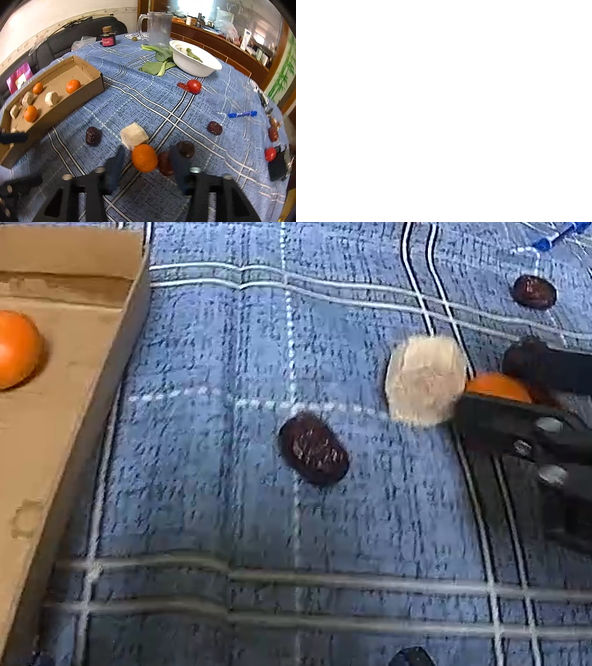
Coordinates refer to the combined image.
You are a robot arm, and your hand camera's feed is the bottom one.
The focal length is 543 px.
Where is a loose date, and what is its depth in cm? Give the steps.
Pixel: (312, 448)
Edge pixels: (285, 422), (342, 479)
Apparent size = sqrt((342 - 285)^2 + (479 - 422)^2) = 81 px
Actual size: about 2.8 cm
Depth = focal length * actual size / apparent size = 543 * 2.8 / 81 = 18.8 cm
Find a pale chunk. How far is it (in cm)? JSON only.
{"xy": [420, 380], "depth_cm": 19.1}
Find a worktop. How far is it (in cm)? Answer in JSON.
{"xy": [269, 578], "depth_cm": 17.1}
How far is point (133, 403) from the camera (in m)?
0.21
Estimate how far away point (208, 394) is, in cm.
20.2
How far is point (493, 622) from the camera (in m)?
0.17
